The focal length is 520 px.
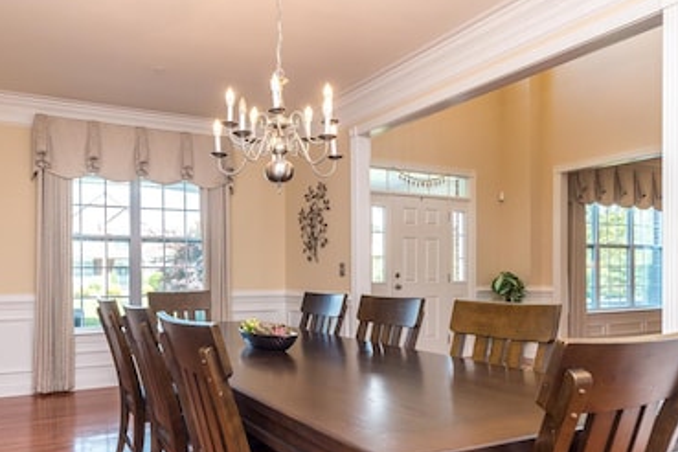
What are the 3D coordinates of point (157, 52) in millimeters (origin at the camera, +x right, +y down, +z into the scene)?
(-1307, -1225, 3695)

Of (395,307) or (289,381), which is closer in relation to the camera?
(289,381)

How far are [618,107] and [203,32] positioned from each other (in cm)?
408

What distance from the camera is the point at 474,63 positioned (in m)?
3.74

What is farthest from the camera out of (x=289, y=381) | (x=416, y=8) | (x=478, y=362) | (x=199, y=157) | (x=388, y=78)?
(x=199, y=157)

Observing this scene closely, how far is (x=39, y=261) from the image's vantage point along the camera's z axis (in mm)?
4297

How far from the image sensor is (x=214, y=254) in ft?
16.9

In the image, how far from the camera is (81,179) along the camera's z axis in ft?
15.3

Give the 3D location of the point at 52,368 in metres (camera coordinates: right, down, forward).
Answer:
(-2.55, 1.26, 4.21)

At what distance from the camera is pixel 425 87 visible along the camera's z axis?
411 cm

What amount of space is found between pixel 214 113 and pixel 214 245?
1289mm

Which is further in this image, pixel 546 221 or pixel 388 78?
pixel 546 221

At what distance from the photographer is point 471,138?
6337 millimetres

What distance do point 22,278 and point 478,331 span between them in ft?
13.1

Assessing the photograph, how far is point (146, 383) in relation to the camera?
6.43 ft

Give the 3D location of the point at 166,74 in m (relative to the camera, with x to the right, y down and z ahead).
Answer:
(-1.37, -1.18, 4.08)

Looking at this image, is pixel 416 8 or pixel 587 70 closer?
pixel 416 8

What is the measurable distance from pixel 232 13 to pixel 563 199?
170 inches

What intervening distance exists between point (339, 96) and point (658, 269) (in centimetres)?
484

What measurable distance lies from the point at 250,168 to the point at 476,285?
2887 mm

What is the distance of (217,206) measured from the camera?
524 cm

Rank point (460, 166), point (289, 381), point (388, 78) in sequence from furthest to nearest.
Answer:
point (460, 166) → point (388, 78) → point (289, 381)

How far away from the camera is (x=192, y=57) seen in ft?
12.6
